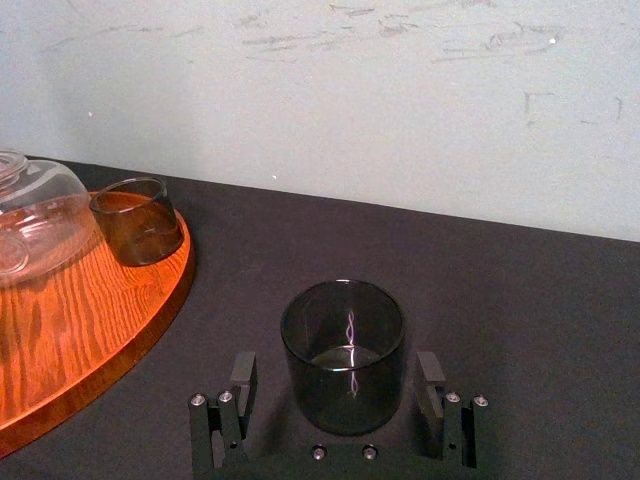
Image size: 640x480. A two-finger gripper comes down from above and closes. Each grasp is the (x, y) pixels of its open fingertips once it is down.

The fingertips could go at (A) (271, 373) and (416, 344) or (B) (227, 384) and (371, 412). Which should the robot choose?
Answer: A

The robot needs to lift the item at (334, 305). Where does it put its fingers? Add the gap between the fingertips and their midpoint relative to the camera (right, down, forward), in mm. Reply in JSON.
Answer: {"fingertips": [[269, 361], [421, 350]], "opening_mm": 86, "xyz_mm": [13, 62, 222]}

